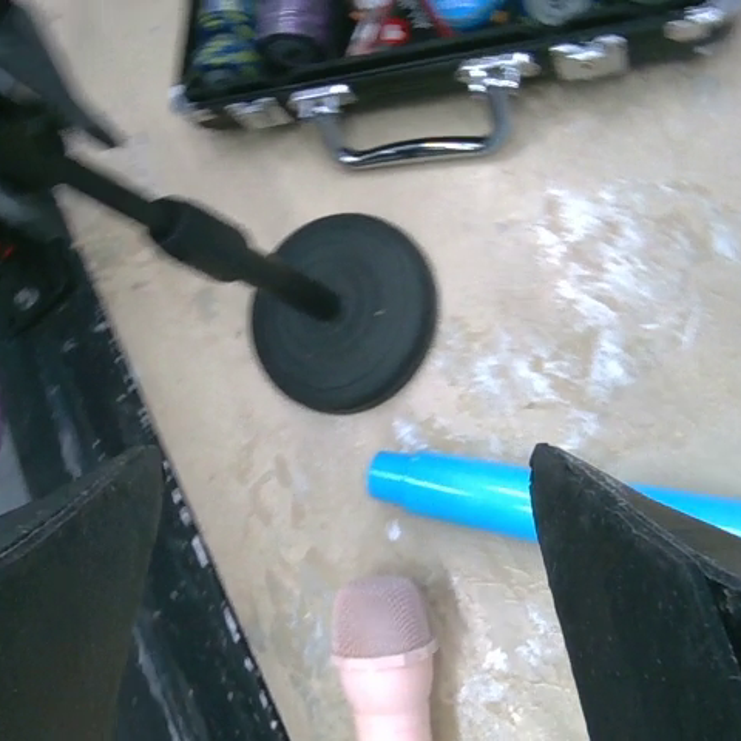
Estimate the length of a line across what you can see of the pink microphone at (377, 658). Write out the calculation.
Actual span ≈ 4.4 cm
Endpoints: (332, 658), (431, 658)
Span in pixels = 431 − 332 = 99 px
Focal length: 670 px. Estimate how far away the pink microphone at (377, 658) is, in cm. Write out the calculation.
Depth = focal length × actual span ÷ span in pixels = 670 × 4.4 ÷ 99 = 29.8 cm
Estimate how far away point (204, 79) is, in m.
0.390
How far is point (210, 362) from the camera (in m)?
0.409
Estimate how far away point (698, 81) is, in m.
0.307
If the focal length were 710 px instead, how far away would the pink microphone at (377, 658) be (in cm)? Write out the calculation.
Depth = focal length × actual span ÷ span in pixels = 710 × 4.4 ÷ 99 = 31.6 cm
